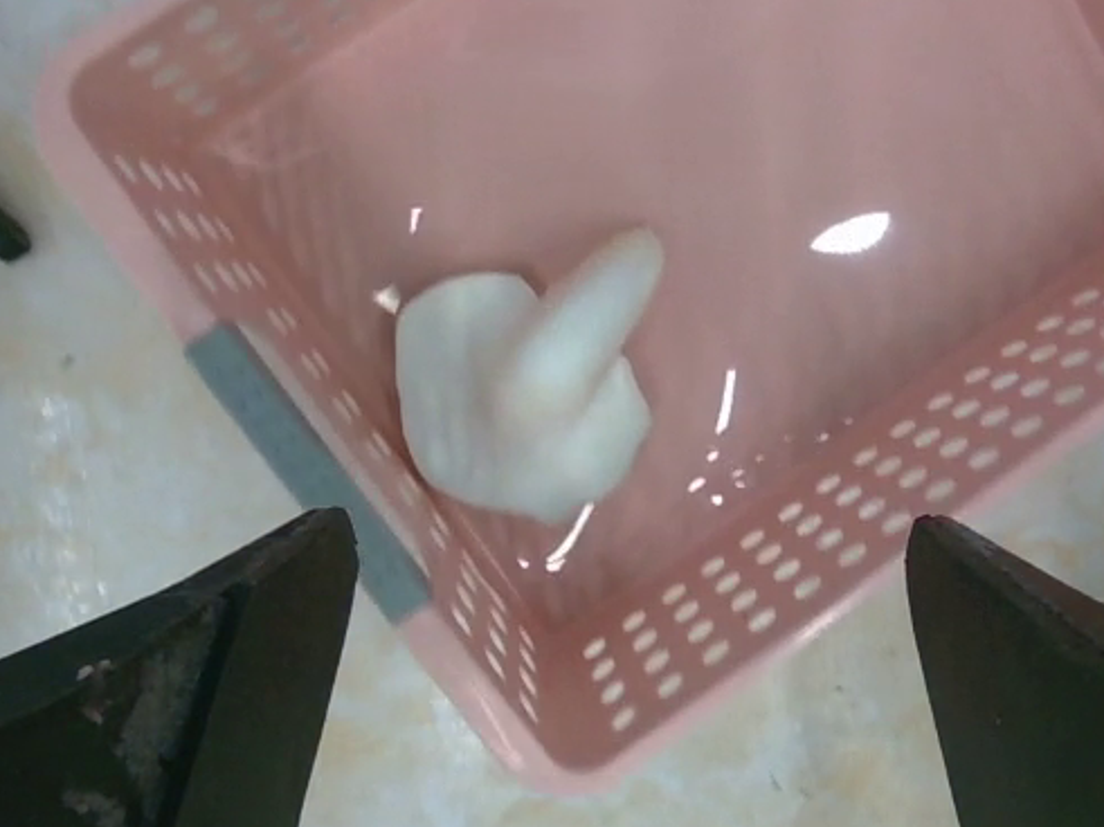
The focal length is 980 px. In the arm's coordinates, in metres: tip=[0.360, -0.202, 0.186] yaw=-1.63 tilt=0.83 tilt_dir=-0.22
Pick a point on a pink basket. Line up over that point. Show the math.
Pink basket: pixel (974, 151)
Going straight down, the gripper lands at: (539, 454)
Error right in the image ~ 0.146 m
Error up in the image ~ 0.098 m
Image right, in the arm's axes = (cos(yaw), sin(yaw)) = (cos(-1.63), sin(-1.63)) = (-0.059, -0.998)
Image up, in the arm's axes = (-sin(yaw), cos(yaw)) = (0.998, -0.059)
Move = error right * image right + error up * image up = 0.146 * (-0.059, -0.998) + 0.098 * (0.998, -0.059) = (0.089, -0.151) m
New position = tip + move = (0.360, -0.202) + (0.089, -0.151) = (0.449, -0.353) m
Length of the move = sqrt(0.089**2 + (-0.151)**2) = 0.175 m
Already lined up (within 0.02 m)? 0.175 >= 0.02, so no
